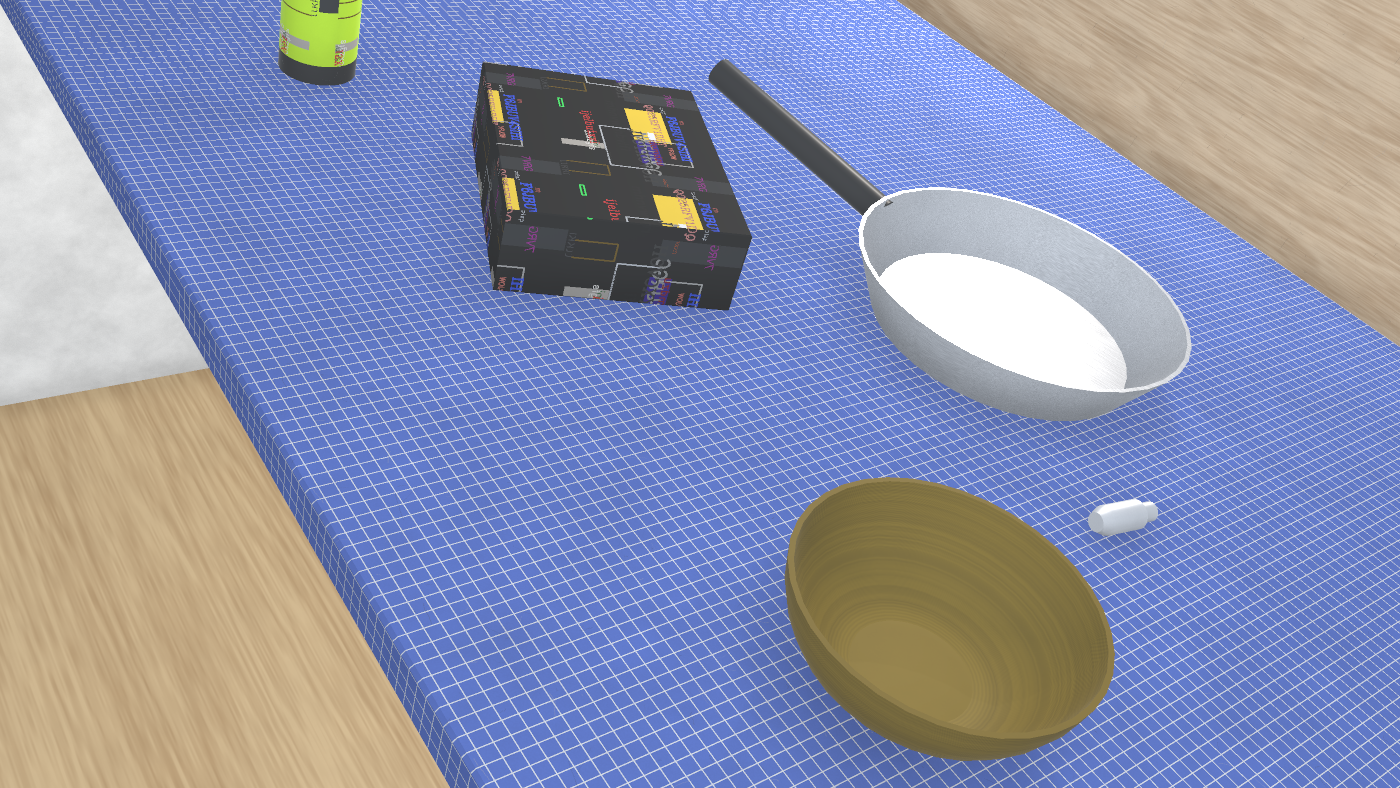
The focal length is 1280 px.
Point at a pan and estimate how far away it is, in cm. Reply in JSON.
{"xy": [994, 287], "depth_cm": 95.1}
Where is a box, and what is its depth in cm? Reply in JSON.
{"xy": [603, 191], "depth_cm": 80.5}
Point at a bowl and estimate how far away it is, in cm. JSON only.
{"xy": [944, 620], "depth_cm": 65.9}
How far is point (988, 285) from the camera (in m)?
0.951
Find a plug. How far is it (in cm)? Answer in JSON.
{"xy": [1122, 516], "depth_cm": 74.8}
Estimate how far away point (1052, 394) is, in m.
0.801
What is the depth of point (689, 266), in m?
0.813
